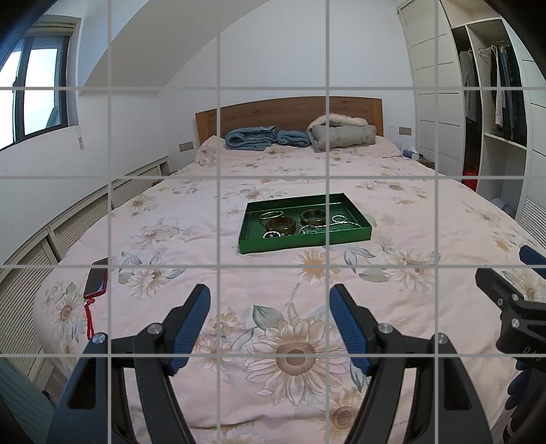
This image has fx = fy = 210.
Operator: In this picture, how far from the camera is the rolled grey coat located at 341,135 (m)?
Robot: The camera is 1.38 m from the rolled grey coat located at 341,135.
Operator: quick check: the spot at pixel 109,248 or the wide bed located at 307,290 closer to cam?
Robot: The wide bed located at 307,290 is closer.
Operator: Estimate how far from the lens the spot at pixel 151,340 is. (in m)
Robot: I'd say 0.06 m.
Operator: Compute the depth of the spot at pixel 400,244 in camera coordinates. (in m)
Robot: It's about 0.41 m away.
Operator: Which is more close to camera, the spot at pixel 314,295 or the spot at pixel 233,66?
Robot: The spot at pixel 314,295 is in front.
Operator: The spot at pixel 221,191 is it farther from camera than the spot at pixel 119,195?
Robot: No
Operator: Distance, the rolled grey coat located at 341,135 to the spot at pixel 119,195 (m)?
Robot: It comes to 1.79 m.
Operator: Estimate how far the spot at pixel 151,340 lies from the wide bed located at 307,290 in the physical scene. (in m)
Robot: roughly 0.30 m
